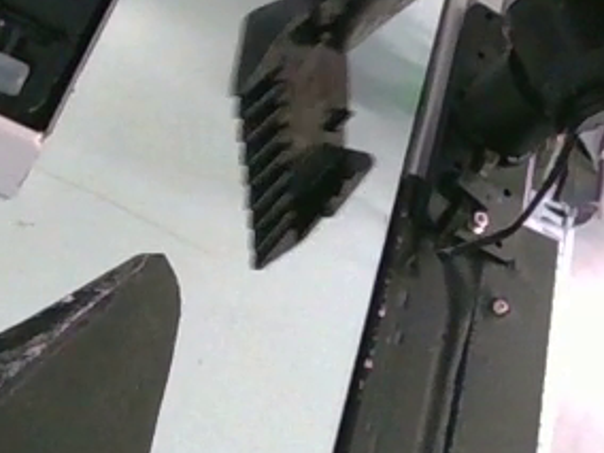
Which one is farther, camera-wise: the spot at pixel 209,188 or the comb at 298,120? The spot at pixel 209,188
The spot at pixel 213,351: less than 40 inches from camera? Yes
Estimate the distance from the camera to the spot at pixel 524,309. 22.3 inches
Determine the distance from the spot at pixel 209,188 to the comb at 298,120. 13.4 inches
